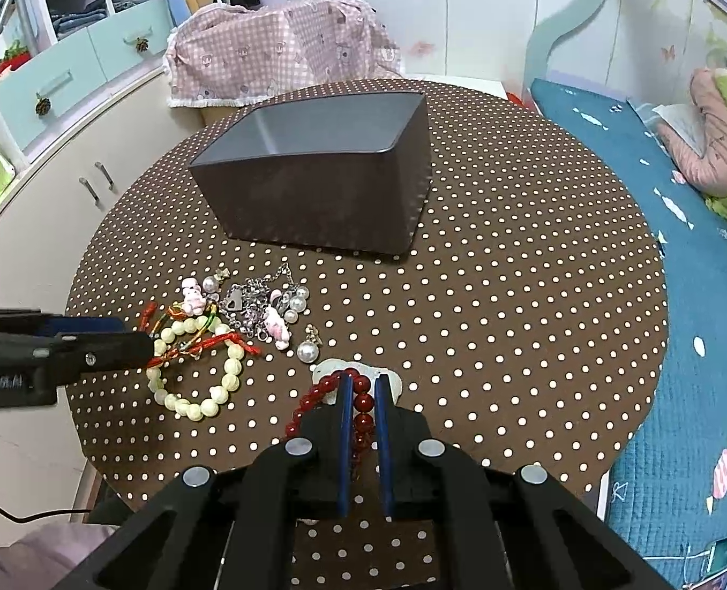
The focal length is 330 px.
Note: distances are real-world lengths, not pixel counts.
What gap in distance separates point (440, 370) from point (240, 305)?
124 mm

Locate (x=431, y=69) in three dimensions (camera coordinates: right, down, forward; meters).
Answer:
(0.322, -1.074, 1.287)

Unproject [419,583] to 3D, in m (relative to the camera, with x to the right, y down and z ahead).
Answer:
(0.025, 0.124, 0.100)

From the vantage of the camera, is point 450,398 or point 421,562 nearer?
point 421,562

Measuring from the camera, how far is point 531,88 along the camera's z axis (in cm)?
111.4

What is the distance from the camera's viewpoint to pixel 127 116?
2.336ft

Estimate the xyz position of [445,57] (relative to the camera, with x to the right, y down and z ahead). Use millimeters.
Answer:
(383, -1111, 1219)

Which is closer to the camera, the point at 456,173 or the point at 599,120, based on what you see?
the point at 456,173

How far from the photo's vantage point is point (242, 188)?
18.7cm

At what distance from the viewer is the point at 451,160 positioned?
273 millimetres

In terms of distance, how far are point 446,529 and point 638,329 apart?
0.633ft

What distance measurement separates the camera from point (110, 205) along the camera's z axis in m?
0.750

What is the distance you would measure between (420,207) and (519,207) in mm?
82

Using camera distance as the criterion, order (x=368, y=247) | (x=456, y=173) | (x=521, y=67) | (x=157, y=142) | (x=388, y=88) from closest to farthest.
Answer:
(x=368, y=247)
(x=456, y=173)
(x=388, y=88)
(x=157, y=142)
(x=521, y=67)

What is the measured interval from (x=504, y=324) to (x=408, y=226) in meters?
0.079

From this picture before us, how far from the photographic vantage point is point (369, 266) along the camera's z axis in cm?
20.8

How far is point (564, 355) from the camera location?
0.156 meters

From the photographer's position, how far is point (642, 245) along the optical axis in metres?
0.194

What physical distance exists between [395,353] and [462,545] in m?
0.128

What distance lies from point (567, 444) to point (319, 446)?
12.7 cm

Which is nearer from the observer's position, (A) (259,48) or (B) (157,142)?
(A) (259,48)

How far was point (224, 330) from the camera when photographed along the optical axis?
18.2 centimetres

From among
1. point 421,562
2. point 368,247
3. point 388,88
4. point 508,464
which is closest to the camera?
point 421,562
